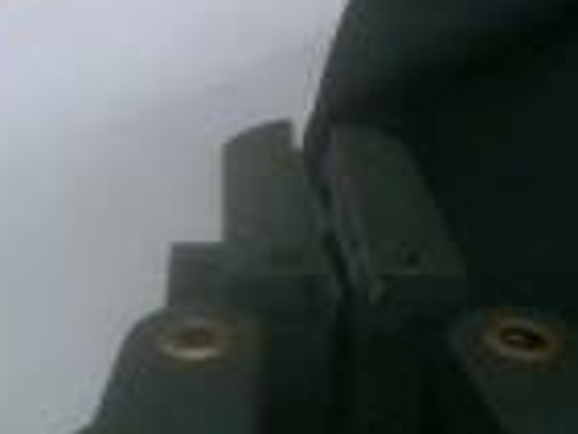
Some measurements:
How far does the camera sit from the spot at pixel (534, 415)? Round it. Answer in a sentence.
The camera is 0.07 meters from the spot at pixel (534, 415).

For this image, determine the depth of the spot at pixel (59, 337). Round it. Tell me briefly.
About 0.27 meters from the camera.

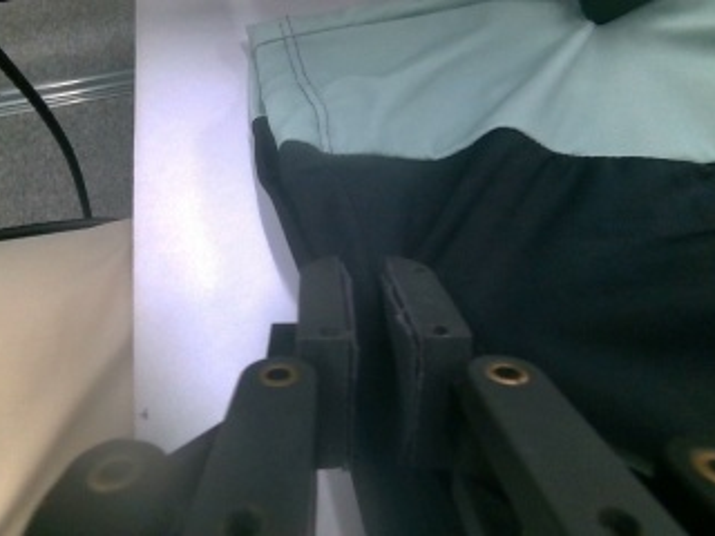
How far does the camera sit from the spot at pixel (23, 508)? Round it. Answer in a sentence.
The camera is 0.21 meters from the spot at pixel (23, 508).

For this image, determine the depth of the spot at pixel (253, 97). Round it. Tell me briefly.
About 0.16 meters from the camera.

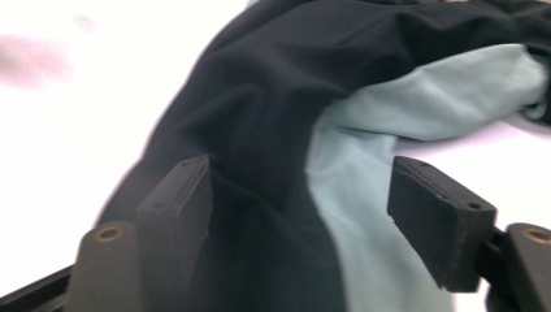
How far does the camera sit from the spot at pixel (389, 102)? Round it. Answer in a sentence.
The camera is 0.18 meters from the spot at pixel (389, 102).

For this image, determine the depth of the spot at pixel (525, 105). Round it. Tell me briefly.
About 0.22 meters from the camera.

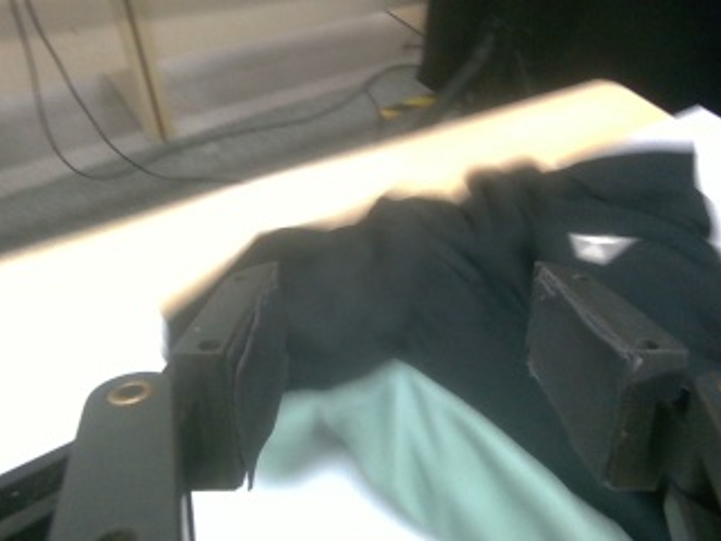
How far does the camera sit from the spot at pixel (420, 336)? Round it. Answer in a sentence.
The camera is 0.27 meters from the spot at pixel (420, 336).

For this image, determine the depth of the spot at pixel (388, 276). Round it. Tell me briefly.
About 0.29 meters from the camera.

